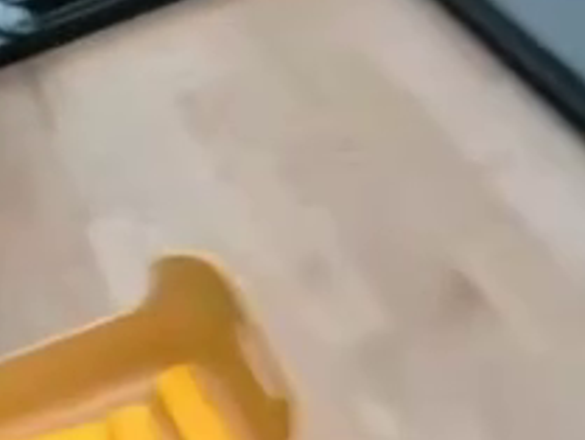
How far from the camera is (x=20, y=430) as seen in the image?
0.467m

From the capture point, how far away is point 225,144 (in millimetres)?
628

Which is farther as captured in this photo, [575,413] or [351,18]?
[351,18]

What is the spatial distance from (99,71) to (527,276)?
355 mm

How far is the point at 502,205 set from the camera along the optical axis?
0.569 m

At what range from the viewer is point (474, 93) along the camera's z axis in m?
0.641

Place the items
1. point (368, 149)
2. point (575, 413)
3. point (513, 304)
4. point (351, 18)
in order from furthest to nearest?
1. point (351, 18)
2. point (368, 149)
3. point (513, 304)
4. point (575, 413)

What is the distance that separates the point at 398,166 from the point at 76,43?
0.294m

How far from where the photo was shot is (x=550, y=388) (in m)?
0.478

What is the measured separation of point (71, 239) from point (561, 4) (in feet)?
5.638

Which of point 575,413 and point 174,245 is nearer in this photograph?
point 575,413

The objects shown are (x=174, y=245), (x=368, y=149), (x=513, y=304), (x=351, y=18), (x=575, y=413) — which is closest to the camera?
(x=575, y=413)

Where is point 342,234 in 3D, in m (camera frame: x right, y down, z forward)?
(0.027, 0.009, 0.562)

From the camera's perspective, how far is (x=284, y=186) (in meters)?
0.595

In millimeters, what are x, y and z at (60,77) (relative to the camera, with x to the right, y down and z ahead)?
(-182, -112, 703)

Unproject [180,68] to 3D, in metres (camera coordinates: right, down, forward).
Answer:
(-0.086, -0.112, 0.692)

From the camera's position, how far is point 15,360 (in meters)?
0.449

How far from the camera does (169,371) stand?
0.477 metres

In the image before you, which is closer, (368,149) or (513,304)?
(513,304)

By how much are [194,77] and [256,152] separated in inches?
4.00

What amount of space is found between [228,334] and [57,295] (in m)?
0.140

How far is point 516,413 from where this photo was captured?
46.8 cm

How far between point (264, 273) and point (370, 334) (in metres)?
0.076
